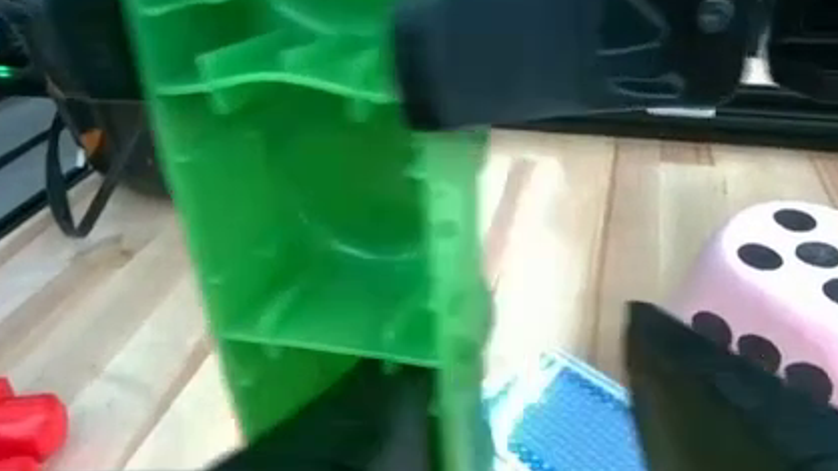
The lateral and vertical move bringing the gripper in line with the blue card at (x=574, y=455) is 2.3 centimeters right and 11.1 centimeters down.
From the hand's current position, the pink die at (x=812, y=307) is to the right.
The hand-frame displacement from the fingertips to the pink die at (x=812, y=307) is 10.2 centimeters right, 4.8 centimeters down and 10.6 centimeters forward.
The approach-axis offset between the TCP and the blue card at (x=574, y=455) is 10.7 centimeters.
